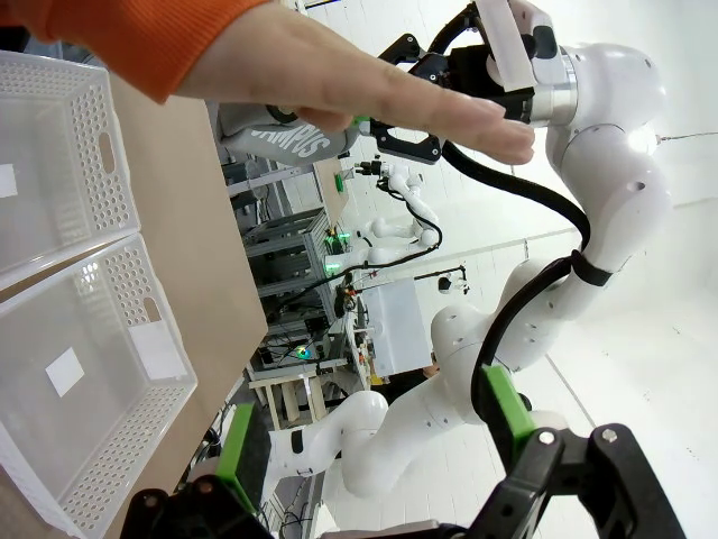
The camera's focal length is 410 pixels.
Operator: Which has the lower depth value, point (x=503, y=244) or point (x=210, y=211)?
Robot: point (x=210, y=211)
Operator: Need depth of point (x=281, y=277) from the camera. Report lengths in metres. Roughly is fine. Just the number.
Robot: 3.0
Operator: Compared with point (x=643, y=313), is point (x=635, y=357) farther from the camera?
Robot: No.
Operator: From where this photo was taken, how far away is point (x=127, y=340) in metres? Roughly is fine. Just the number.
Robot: 0.5
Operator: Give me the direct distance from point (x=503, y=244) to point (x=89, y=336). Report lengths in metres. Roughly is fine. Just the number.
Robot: 4.2
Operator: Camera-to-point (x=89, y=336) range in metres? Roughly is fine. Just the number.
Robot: 0.4
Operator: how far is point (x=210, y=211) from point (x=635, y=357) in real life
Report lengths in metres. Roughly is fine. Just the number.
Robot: 4.4
